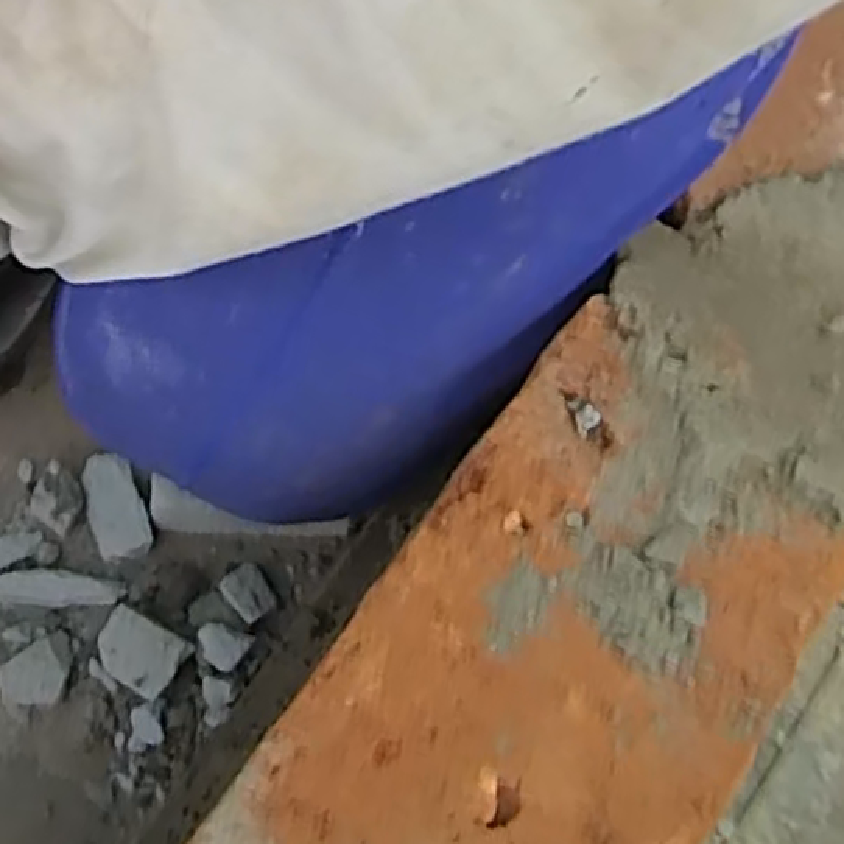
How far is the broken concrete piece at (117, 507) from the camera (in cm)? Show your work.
Opposite edges: (96, 453), (131, 559)
Real size ≈ 5.5 cm
Size in the image = √((131 − 96)² + (559 − 453)²) = 112 px
Focal length ≈ 1030 px
Distance from the camera = focal length × real size ÷ size in the image = 1030 × 5.5 ÷ 112 = 50.6 cm
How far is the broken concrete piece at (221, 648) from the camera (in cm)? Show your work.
Opposite edges: (196, 631), (248, 651)
Real size ≈ 2.6 cm
Size in the image = √((248 − 196)² + (651 − 631)²) = 56 px
Distance from the camera = focal length × real size ÷ size in the image = 1030 × 2.6 ÷ 56 = 47.8 cm
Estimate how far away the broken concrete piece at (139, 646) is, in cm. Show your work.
Opposite edges: (100, 630), (175, 676)
Real size ≈ 4.1 cm
Size in the image = √((175 − 100)² + (676 − 630)²) = 88 px
Distance from the camera = focal length × real size ÷ size in the image = 1030 × 4.1 ÷ 88 = 48.0 cm
